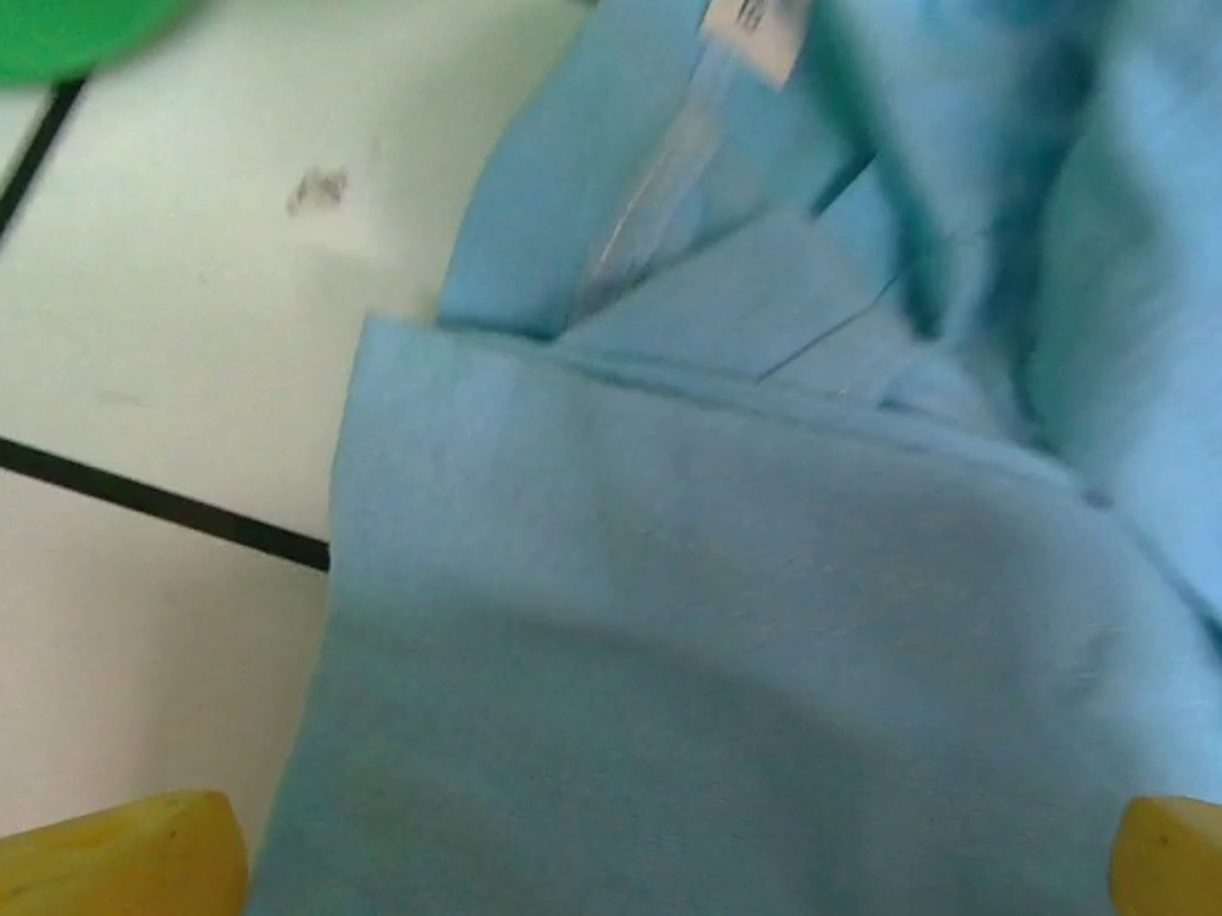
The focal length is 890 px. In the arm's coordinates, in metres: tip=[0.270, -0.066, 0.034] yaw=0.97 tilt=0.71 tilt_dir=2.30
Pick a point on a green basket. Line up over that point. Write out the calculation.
Green basket: pixel (25, 30)
Where the gripper would land: (652, 822)
Error right in the picture ≈ -0.086 m
Error up in the picture ≈ 0.102 m
Picture right, in the arm's axes = (cos(yaw), sin(yaw)) = (cos(0.97), sin(0.97)) = (0.565, 0.825)
Picture up, in the arm's axes = (-sin(yaw), cos(yaw)) = (-0.825, 0.565)
Move = error right · picture right + error up · picture up = -0.086 · (0.565, 0.825) + 0.102 · (-0.825, 0.565) = (-0.133, -0.013) m
New position = tip + move = (0.270, -0.066) + (-0.133, -0.013) = (0.137, -0.079) m
Length of the move = √((-0.133)² + (-0.013)²) = 0.134 m
Lined up before moving (within 0.02 m)? 0.134 ≥ 0.02, so no
